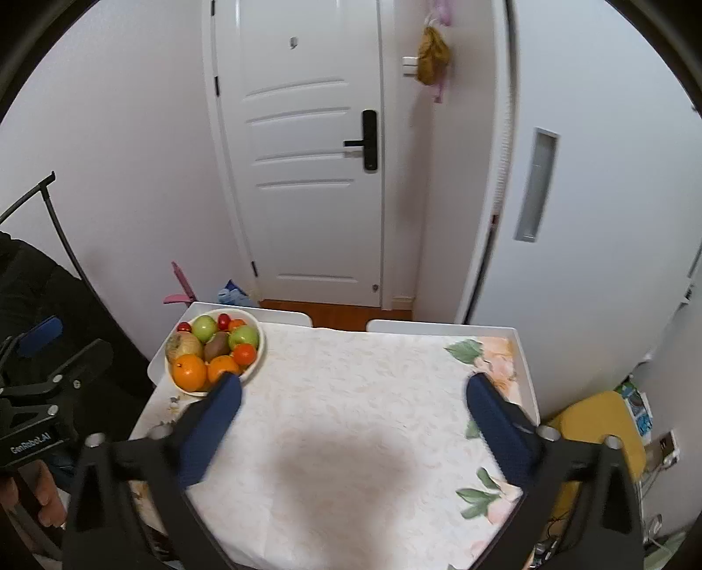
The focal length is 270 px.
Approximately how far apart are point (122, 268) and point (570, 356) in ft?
4.687

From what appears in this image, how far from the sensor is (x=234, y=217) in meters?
1.300

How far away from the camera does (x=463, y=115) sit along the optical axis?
418mm

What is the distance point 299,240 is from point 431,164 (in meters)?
0.774

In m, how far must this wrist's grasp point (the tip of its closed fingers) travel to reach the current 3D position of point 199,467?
0.084

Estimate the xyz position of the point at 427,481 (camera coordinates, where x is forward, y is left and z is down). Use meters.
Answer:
(0.277, -0.097, 0.234)

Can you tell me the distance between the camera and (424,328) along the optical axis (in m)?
0.448

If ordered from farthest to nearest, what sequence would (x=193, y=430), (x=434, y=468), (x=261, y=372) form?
(x=261, y=372) → (x=434, y=468) → (x=193, y=430)

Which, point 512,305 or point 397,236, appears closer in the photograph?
point 512,305

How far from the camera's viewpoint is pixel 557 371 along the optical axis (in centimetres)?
61.6

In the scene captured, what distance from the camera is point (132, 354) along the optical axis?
544 mm

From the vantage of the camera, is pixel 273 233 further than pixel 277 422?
Yes

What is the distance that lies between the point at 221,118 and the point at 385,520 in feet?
4.868

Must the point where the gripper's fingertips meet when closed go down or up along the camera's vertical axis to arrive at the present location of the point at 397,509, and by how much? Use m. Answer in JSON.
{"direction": "down", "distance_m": 0.221}

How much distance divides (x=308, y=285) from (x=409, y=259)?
1.992 feet

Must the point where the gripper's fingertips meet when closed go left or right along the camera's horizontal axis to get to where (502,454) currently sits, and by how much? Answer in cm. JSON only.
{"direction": "right", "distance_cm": 5.1}

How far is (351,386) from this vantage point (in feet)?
1.306

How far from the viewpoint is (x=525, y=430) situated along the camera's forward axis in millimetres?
66

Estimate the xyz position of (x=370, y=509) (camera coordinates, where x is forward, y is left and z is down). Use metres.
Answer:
(0.255, -0.023, 0.257)

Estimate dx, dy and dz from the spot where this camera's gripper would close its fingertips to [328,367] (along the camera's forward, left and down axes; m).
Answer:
(0.299, 0.039, 0.074)

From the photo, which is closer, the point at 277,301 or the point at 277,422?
the point at 277,422

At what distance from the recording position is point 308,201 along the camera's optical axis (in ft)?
3.987

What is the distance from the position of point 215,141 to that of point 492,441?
1.438m

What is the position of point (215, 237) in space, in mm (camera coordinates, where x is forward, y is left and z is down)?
(1204, 686, -311)

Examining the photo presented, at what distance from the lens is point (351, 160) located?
105.8 cm

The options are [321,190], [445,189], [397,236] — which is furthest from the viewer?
[397,236]

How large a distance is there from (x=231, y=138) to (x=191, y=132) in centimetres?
21.4
